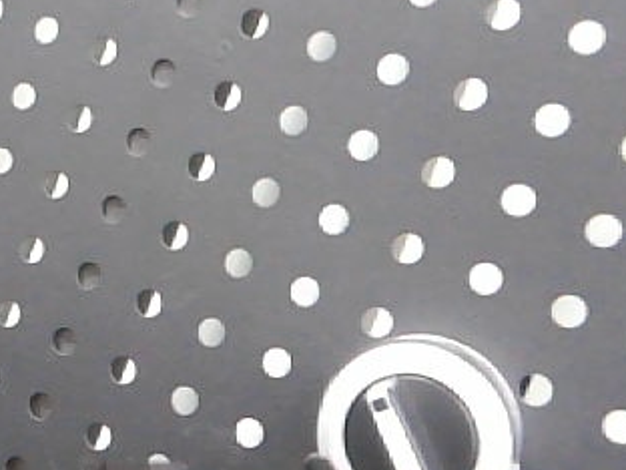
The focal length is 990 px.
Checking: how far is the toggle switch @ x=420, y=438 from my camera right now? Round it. ~8 inches
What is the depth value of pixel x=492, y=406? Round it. ~8 inches
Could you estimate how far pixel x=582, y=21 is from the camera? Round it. ~8 inches
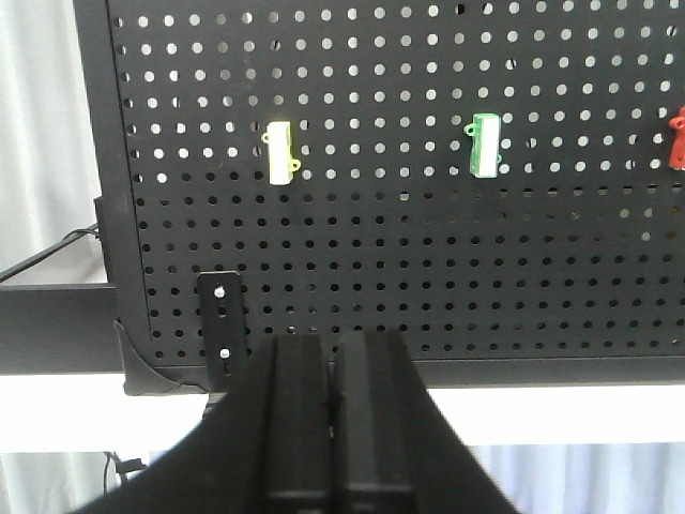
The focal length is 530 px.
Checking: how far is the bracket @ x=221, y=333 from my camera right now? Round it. ~15 inches
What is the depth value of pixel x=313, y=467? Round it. ~3 inches
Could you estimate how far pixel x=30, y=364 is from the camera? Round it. ~17 inches
